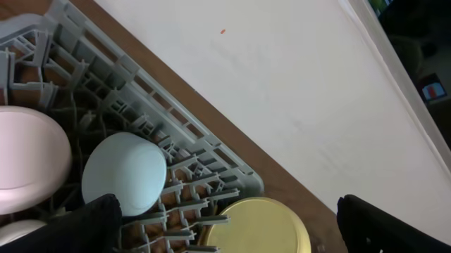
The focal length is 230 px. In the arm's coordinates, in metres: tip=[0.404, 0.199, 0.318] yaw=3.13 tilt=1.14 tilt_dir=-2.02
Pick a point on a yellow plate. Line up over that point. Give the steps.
Yellow plate: pixel (265, 229)
Spot straight below the gripper: (67, 236)
Error right in the image ≈ 0.262 m
Error up in the image ≈ 0.019 m
Image right, in the arm's axes = (cos(yaw), sin(yaw)) = (cos(3.13), sin(3.13)) = (-1.000, 0.012)
Image up, in the arm's axes = (-sin(yaw), cos(yaw)) = (-0.012, -1.000)
Move = error right × image right + error up × image up = 0.262 × (-1.000, 0.012) + 0.019 × (-0.012, -1.000) = (-0.262, -0.016) m
Goal = tip + move = (0.404, 0.199) + (-0.262, -0.016) = (0.142, 0.183) m
Length of the move = √((-0.262)² + (-0.016)²) = 0.262 m
Lined up to begin with (within 0.02 m)? 0.262 ≥ 0.02, so no
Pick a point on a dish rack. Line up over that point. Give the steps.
Dish rack: pixel (71, 76)
Spot straight below the gripper: (67, 236)
Error right in the image ≈ -0.064 m
Error up in the image ≈ 0.222 m
Image right, in the arm's axes = (cos(yaw), sin(yaw)) = (cos(3.13), sin(3.13)) = (-1.000, 0.012)
Image up, in the arm's axes = (-sin(yaw), cos(yaw)) = (-0.012, -1.000)
Move = error right × image right + error up × image up = -0.064 × (-1.000, 0.012) + 0.222 × (-0.012, -1.000) = (0.061, -0.223) m
Goal = tip + move = (0.404, 0.199) + (0.061, -0.223) = (0.465, -0.024) m
Length of the move = √(0.061² + (-0.223)²) = 0.231 m
Lined up to begin with (within 0.02 m)? 0.231 ≥ 0.02, so no
